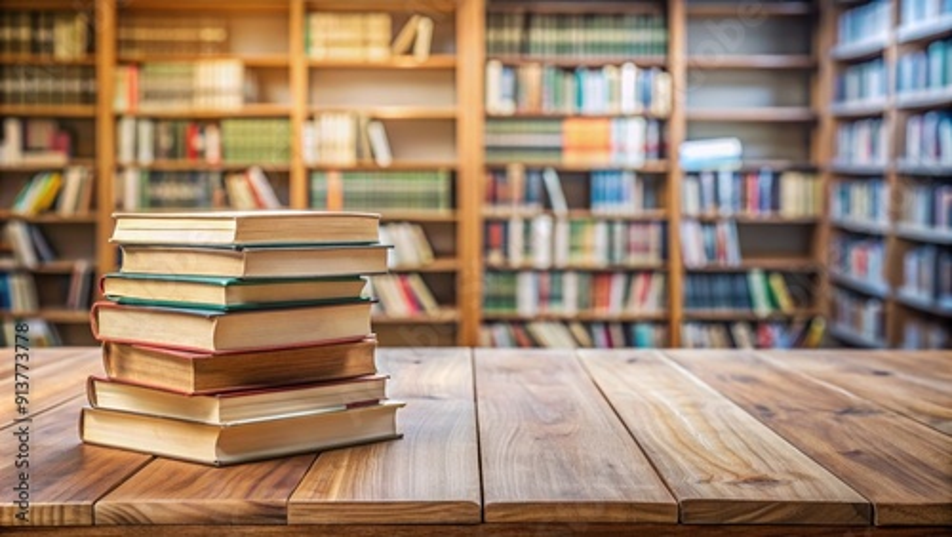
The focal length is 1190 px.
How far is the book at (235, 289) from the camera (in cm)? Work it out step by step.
Edge pixels: (100, 289), (368, 294)
Real size ≈ 27.3 cm
Apparent size = √((368 - 100)² + (294 - 289)²) = 268 px
Distance = focal length · real size / apparent size = 1190 · 27.3 / 268 = 121.2 cm
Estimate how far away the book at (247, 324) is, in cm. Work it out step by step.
Edge pixels: (91, 325), (370, 327)
Real size ≈ 28.2 cm
Apparent size = √((370 - 91)² + (327 - 325)²) = 279 px
Distance = focal length · real size / apparent size = 1190 · 28.2 / 279 = 120.3 cm
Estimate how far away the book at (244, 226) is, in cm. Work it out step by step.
Edge pixels: (113, 230), (378, 225)
Real size ≈ 27.3 cm
Apparent size = √((378 - 113)² + (230 - 225)²) = 265 px
Distance = focal length · real size / apparent size = 1190 · 27.3 / 265 = 122.6 cm
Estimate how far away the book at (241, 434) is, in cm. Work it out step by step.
Edge pixels: (81, 438), (399, 432)
Real size ≈ 31.7 cm
Apparent size = √((399 - 81)² + (438 - 432)²) = 318 px
Distance = focal length · real size / apparent size = 1190 · 31.7 / 318 = 118.6 cm
